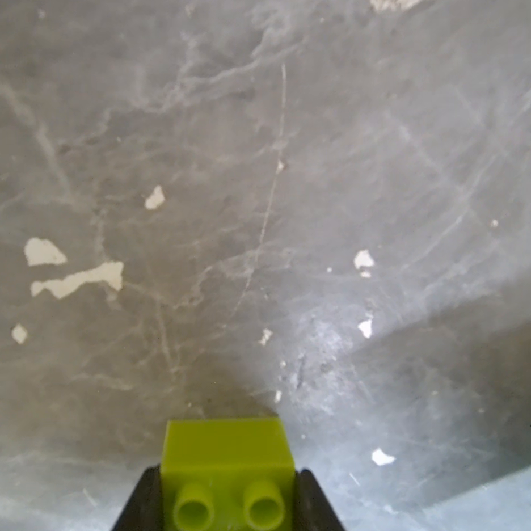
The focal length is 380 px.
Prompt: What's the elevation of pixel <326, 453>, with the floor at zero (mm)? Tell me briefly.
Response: Its height is 0 mm.

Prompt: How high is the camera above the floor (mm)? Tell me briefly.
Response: The camera is at 96 mm.

